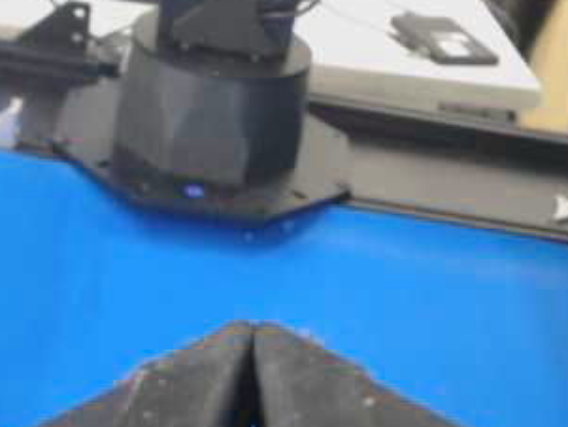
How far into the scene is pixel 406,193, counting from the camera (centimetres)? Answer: around 83.8 cm
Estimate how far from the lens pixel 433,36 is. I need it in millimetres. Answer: around 1198 mm
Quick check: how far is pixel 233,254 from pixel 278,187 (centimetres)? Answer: around 6.5 cm
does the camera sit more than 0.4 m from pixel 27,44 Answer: yes
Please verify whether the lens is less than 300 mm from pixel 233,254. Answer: no
